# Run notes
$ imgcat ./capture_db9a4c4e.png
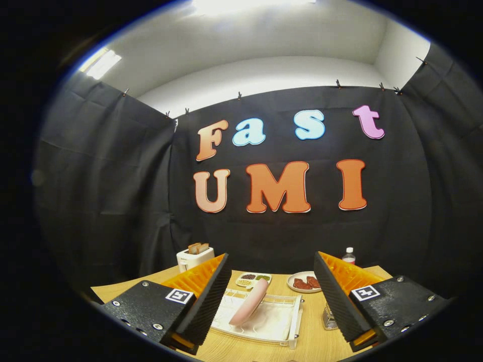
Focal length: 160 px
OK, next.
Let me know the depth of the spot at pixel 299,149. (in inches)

32.7 inches

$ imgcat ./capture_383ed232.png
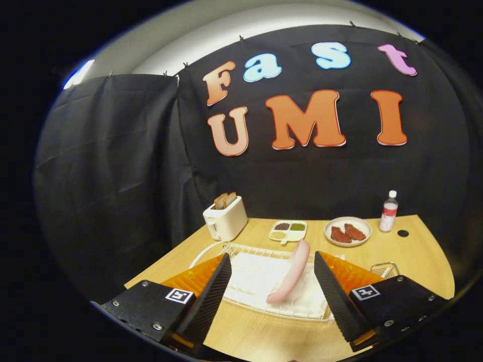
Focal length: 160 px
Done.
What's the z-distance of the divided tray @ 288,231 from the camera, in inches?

24.6 inches

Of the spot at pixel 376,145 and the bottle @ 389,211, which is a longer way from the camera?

the spot at pixel 376,145

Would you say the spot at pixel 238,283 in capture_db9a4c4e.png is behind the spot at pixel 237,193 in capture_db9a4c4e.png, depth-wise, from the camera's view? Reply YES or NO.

NO

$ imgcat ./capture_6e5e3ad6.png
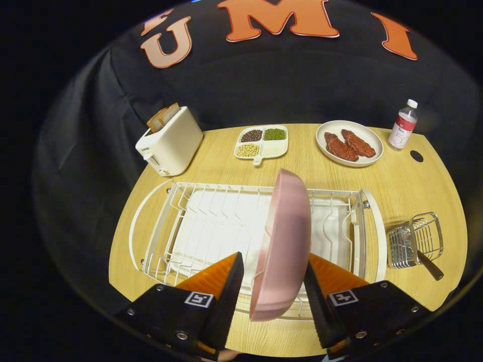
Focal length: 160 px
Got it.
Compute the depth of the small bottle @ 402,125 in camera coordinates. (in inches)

9.5 inches

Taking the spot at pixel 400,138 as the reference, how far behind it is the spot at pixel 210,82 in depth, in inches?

8.6 inches

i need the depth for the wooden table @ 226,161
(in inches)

18.0 inches

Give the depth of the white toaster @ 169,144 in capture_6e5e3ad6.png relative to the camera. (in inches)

15.7 inches

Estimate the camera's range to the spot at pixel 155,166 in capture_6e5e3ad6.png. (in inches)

17.0 inches

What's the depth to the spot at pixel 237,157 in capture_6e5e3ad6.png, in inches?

17.8 inches

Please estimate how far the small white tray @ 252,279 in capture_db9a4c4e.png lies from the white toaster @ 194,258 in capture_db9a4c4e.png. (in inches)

11.1 inches

